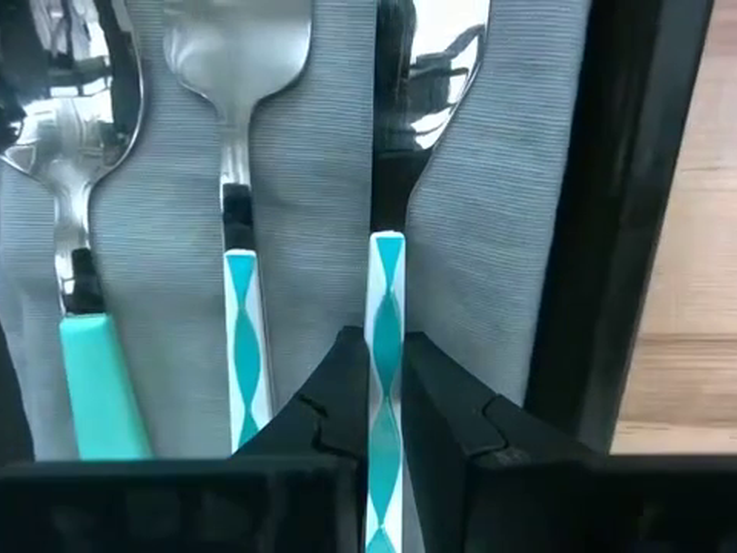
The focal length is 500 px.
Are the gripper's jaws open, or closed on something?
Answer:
The jaws are closed around the patterned handle of the utensil on the right.
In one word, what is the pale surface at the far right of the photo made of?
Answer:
Wood
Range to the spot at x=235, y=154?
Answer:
I'd estimate 0.099 meters.
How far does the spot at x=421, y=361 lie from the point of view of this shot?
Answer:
The depth is 0.089 meters.
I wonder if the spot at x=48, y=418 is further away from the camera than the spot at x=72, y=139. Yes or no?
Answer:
yes
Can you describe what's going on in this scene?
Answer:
Three metal utensils with teal or teal-and-white handles lie side by side on a grey, finely ribbed cloth-like lining inside a black-edged tray. A black gripper reaches in from the bottom and has its jaws around the handle of the rightmost utensil, which looks like a knife. A light wooden surface shows beyond the tray's edge on the right.
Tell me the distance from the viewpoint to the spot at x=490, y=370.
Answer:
Roughly 0.115 meters.
